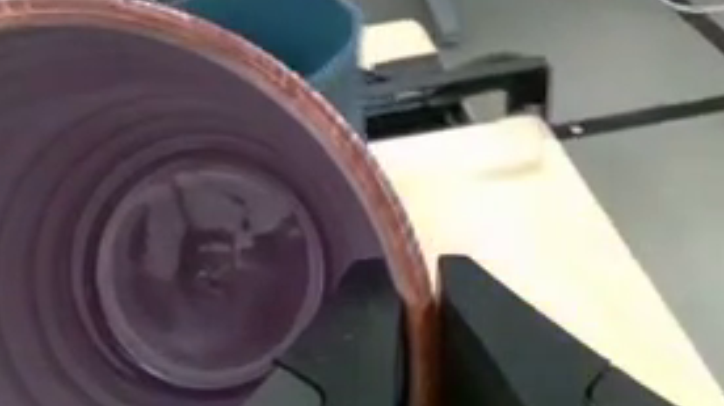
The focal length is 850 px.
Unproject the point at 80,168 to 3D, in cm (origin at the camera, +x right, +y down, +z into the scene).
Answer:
(-4.8, -0.6, 14.1)

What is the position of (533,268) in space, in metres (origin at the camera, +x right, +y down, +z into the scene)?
(0.071, 0.027, 0.361)

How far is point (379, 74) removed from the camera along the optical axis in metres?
0.74

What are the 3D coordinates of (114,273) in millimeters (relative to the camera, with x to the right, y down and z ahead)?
(-44, 12, 150)

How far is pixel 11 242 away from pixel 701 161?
2.06m

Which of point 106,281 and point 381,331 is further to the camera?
point 106,281

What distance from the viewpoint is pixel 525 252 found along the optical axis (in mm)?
368

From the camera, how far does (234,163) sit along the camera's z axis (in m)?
0.15

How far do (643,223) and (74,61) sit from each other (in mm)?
1856

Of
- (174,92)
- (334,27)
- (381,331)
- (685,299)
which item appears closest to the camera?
(381,331)

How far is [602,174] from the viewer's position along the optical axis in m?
2.01

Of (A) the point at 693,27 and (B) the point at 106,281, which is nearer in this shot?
(B) the point at 106,281

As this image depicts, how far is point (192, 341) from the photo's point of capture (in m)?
0.15

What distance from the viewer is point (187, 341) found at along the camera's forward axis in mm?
152

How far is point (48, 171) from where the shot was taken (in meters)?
0.14

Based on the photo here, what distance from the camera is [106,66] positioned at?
12.0 cm

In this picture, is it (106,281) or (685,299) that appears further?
(685,299)

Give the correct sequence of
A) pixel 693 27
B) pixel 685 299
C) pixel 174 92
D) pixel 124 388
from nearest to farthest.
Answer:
pixel 174 92
pixel 124 388
pixel 685 299
pixel 693 27

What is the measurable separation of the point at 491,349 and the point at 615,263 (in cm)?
29.5

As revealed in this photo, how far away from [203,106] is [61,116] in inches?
0.87

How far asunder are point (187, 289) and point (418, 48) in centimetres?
67.2

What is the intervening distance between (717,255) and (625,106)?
24.12 inches

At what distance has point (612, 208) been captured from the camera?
190.3 centimetres
